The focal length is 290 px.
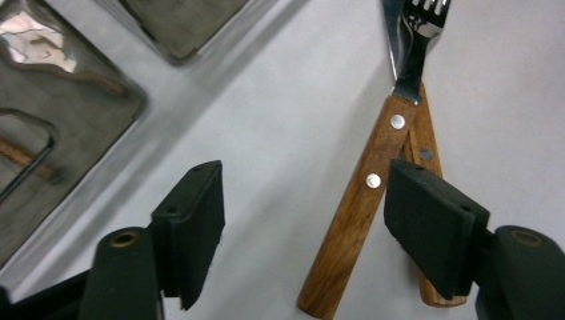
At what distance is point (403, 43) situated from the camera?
145mm

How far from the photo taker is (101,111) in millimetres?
125

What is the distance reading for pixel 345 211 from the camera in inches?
4.72

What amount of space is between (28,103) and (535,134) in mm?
211

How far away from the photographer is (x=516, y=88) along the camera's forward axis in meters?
0.144

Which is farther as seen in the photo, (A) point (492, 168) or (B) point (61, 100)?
(A) point (492, 168)

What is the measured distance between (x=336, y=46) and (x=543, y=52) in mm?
106

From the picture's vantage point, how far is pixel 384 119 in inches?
4.80

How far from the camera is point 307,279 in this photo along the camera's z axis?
121 millimetres

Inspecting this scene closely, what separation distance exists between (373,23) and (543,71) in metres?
0.088

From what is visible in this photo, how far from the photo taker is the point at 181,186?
0.080 metres

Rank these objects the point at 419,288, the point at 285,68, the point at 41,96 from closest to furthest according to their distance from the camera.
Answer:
the point at 41,96
the point at 419,288
the point at 285,68

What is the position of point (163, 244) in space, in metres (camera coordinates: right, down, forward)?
(-0.027, 0.019, 0.065)

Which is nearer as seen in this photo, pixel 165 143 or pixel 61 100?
pixel 61 100

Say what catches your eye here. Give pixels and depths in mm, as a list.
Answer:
- fork handle [365, 200]: 120 mm
- knife handle [427, 143]: 128 mm

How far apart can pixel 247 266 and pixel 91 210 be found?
0.266 ft

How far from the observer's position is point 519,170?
136mm

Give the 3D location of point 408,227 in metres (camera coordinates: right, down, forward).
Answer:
(0.037, 0.020, 0.085)
